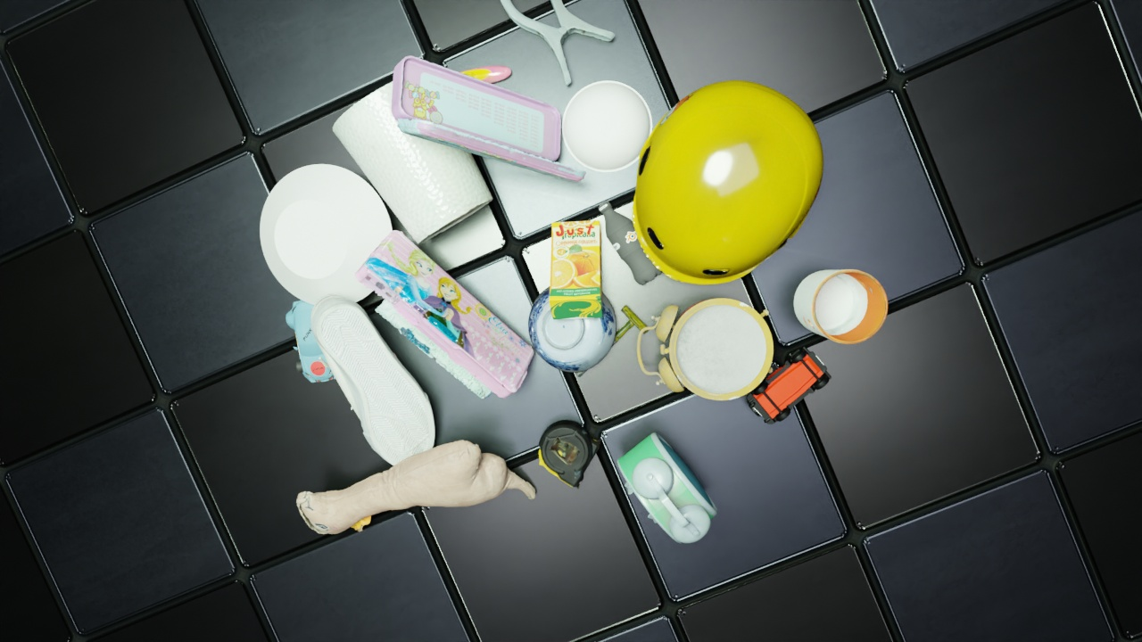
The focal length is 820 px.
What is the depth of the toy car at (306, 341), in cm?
103.0
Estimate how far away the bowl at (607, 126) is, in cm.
98.1
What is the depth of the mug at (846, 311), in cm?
94.9
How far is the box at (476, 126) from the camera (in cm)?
91.2
